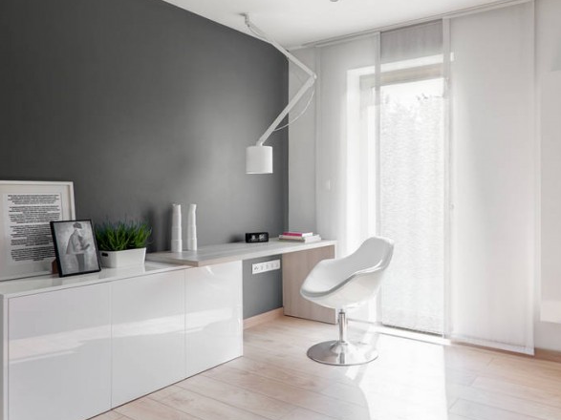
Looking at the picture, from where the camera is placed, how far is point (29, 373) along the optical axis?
2414 millimetres

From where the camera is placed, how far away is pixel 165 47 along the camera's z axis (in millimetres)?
3521

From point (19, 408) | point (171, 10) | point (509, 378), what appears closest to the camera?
point (19, 408)

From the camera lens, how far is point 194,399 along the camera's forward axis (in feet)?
9.27

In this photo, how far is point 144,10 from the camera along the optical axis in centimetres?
336

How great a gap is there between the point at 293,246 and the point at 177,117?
51.7 inches

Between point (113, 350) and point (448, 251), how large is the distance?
7.69ft

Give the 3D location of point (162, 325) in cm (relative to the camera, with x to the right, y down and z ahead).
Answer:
(-68, 67, 298)

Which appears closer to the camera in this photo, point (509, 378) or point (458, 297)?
point (509, 378)

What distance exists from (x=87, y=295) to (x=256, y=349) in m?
1.44

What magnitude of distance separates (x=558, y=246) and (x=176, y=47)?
9.90 feet

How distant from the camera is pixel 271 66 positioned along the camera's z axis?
4.44 metres

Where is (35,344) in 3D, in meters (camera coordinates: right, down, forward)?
(-1.12, 0.61, 2.42)

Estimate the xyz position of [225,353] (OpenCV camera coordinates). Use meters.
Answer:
(-0.36, 0.95, 3.38)

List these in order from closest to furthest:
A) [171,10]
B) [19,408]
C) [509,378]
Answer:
[19,408] → [509,378] → [171,10]

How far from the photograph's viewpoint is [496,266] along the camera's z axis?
337 cm

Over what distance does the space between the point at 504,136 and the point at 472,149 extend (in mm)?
244

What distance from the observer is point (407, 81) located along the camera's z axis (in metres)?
3.75

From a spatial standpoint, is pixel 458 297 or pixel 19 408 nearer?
pixel 19 408

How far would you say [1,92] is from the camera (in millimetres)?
2696

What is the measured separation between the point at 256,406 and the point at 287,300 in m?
1.85

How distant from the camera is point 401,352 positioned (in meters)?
3.45

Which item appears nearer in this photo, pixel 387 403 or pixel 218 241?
pixel 387 403
